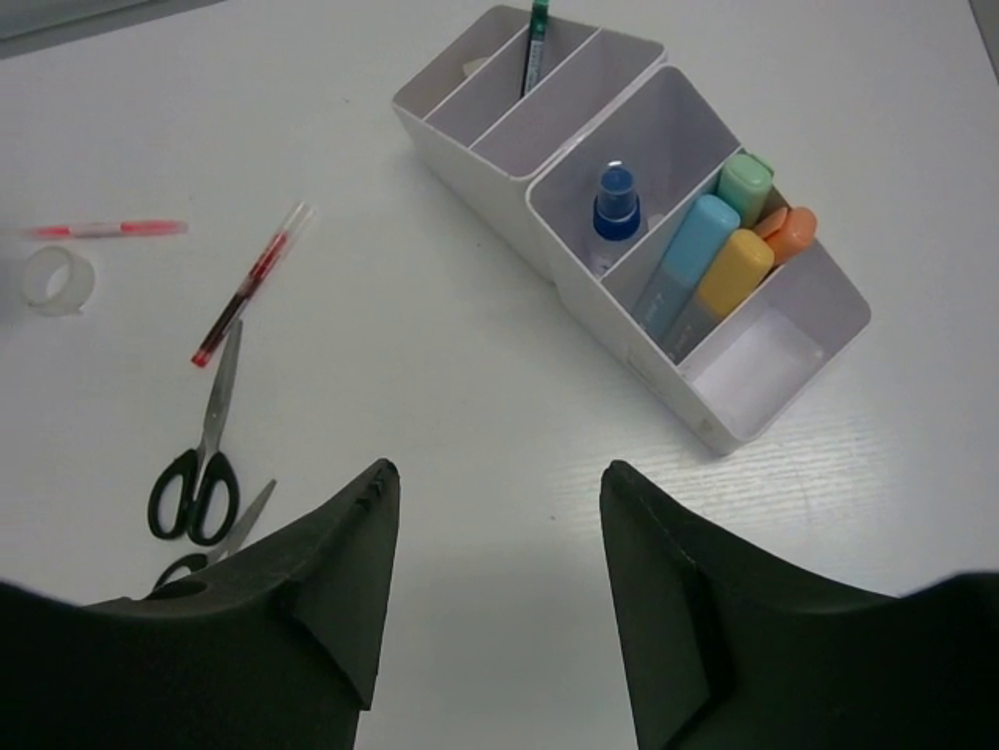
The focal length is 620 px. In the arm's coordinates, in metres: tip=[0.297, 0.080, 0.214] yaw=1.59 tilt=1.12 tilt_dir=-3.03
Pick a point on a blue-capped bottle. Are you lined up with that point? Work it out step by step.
Blue-capped bottle: at (617, 200)
Spot straight below the gripper: (581, 519)
Gap right in the image ≈ 0.033 m
Gap up in the image ≈ 0.131 m
Image right, in the arm's axes = (cos(yaw), sin(yaw)) = (cos(1.59), sin(1.59)) = (-0.019, 1.000)
Image up, in the arm's axes = (-sin(yaw), cos(yaw)) = (-1.000, -0.019)
Move = gap right * image right + gap up * image up = 0.033 * (-0.019, 1.000) + 0.131 * (-1.000, -0.019) = (-0.132, 0.031) m
Goal = tip + move = (0.297, 0.080) + (-0.132, 0.031) = (0.165, 0.111) m
Distance to move = sqrt((-0.132)^2 + 0.031^2) = 0.136 m
Lined up (within 0.02 m)? 0.136 >= 0.02, so no
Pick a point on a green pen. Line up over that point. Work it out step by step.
Green pen: at (536, 28)
Spot straight below the gripper: (581, 519)
Gap right in the image ≈ -0.005 m
Gap up in the image ≈ 0.260 m
Image right, in the arm's axes = (cos(yaw), sin(yaw)) = (cos(1.59), sin(1.59)) = (-0.019, 1.000)
Image up, in the arm's axes = (-sin(yaw), cos(yaw)) = (-1.000, -0.019)
Move = gap right * image right + gap up * image up = -0.005 * (-0.019, 1.000) + 0.260 * (-1.000, -0.019) = (-0.260, -0.010) m
Goal = tip + move = (0.297, 0.080) + (-0.260, -0.010) = (0.037, 0.070) m
Distance to move = sqrt((-0.260)^2 + (-0.010)^2) = 0.260 m
Lined up already (within 0.02 m)? 0.260 >= 0.02, so no
